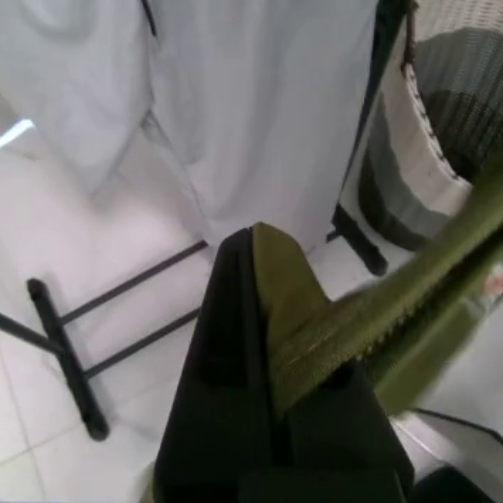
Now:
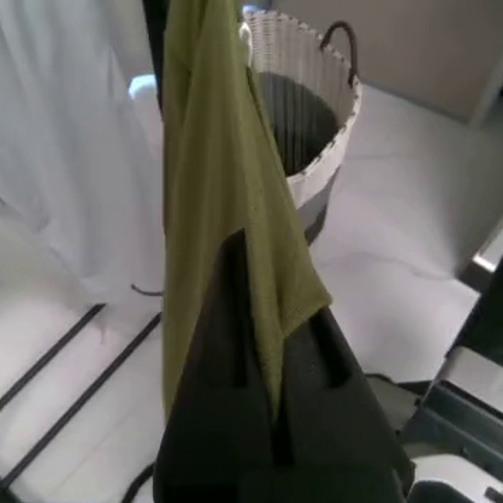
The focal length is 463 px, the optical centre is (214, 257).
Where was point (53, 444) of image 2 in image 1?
[135, 356]
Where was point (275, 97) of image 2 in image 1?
[491, 63]
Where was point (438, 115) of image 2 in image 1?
out of view
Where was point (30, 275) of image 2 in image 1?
[156, 183]
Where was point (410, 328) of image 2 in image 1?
out of view
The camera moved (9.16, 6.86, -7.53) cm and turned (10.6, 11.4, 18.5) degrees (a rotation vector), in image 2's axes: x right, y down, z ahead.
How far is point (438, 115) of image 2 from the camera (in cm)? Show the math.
In image 1: out of view, so can't triangulate
Depth by eye ≈ 146.7 cm
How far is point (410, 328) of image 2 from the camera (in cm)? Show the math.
In image 1: out of view, so can't triangulate
Depth by eye ≈ 110.0 cm
